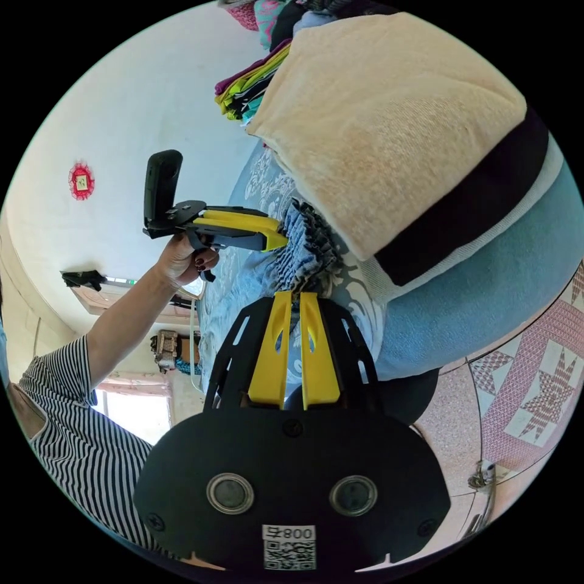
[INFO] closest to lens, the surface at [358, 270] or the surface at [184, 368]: The surface at [358, 270].
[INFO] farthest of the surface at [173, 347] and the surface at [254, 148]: The surface at [173, 347].
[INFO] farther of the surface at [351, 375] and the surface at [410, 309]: The surface at [410, 309].
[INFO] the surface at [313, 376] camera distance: 6.7 centimetres.
